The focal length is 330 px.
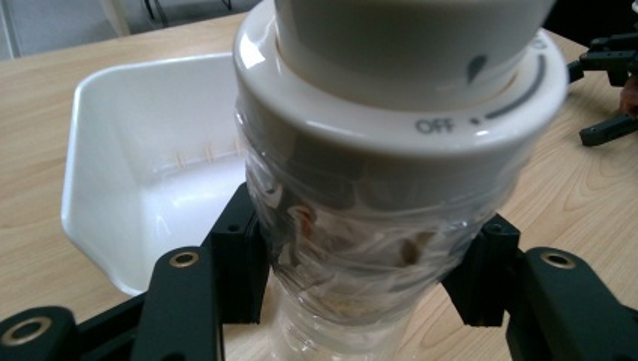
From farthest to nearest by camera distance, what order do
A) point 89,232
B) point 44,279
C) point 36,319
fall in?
point 44,279 → point 89,232 → point 36,319

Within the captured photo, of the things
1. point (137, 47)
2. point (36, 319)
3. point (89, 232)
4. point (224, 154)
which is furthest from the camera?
point (137, 47)

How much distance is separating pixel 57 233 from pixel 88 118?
0.10 m

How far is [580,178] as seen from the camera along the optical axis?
12.18 inches

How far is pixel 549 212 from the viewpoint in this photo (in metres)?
0.28

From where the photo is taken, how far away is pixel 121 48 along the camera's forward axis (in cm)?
39.8

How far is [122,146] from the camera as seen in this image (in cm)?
22.9

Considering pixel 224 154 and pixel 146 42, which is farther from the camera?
pixel 146 42

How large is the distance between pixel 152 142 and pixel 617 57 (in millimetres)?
470

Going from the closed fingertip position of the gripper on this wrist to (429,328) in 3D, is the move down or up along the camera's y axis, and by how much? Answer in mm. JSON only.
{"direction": "down", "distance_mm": 88}

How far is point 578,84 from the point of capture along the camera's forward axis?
1.391ft

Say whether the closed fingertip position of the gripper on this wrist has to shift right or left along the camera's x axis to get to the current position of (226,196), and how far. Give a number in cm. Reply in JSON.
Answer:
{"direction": "left", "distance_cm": 8.3}

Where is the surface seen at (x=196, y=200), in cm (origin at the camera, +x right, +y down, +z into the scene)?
(-9.4, 1.6, 25.4)

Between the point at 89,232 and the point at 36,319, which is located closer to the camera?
the point at 36,319

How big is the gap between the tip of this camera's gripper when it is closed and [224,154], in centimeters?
19.4

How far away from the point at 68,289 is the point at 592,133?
0.46m

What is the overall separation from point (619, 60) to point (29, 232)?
1.852ft

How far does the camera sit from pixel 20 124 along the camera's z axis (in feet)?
0.98

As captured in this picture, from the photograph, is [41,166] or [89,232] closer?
[89,232]

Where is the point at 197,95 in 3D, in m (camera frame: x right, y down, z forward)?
(-0.089, -0.063, 0.241)

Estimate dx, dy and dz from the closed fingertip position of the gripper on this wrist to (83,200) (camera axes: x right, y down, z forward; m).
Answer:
(-0.120, 0.003, 0.039)

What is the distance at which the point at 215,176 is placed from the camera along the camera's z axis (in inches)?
10.64

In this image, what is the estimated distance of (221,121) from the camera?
26.2cm

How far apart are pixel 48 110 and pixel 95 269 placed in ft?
0.65

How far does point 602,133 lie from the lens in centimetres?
32.1

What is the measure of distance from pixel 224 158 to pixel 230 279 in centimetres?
22.0

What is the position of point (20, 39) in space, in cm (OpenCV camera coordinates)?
(-146.9, -69.3, 160.3)
